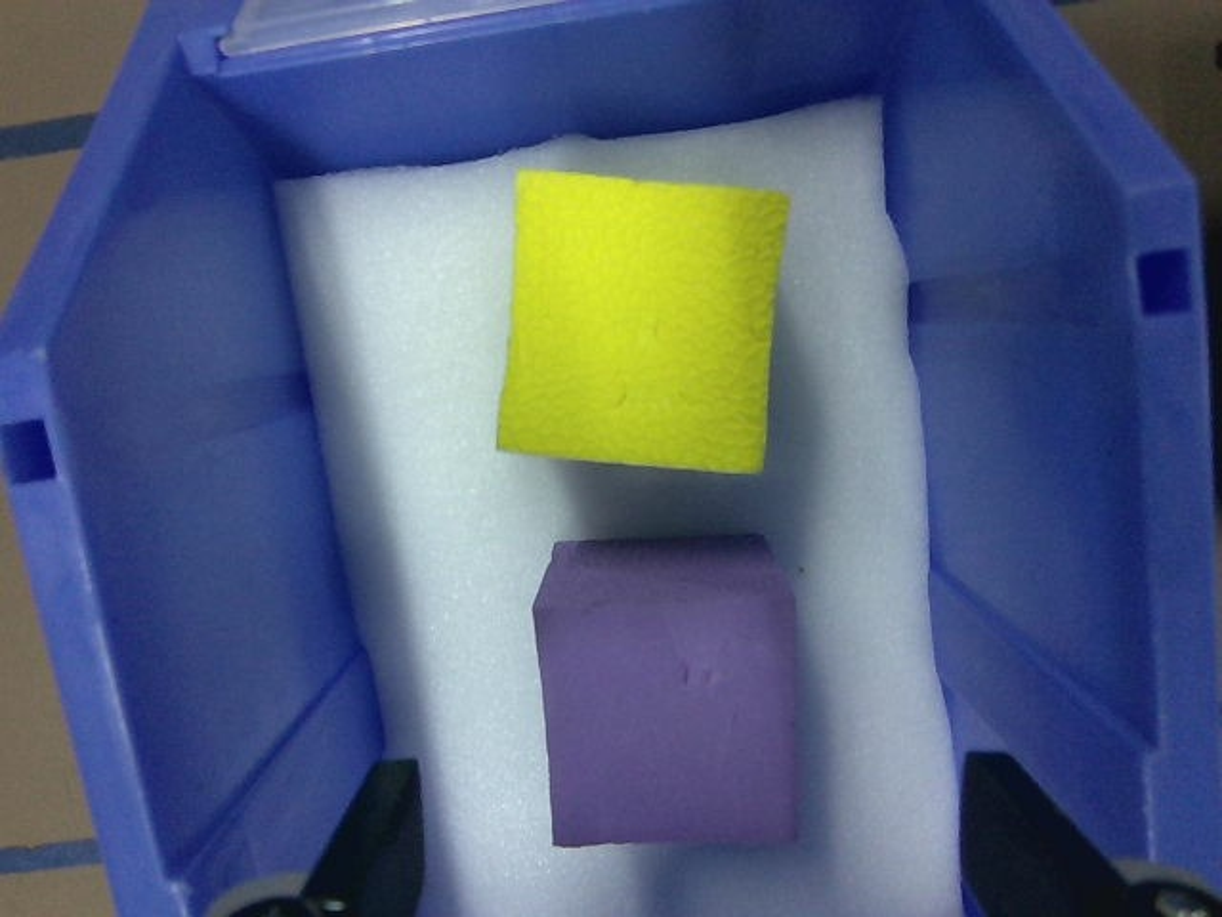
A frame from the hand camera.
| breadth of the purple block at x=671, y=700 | 5.9 cm |
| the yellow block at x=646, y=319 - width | 5.7 cm |
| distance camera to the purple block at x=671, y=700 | 20.4 cm |
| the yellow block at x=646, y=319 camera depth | 18.9 cm |
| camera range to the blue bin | 16.4 cm |
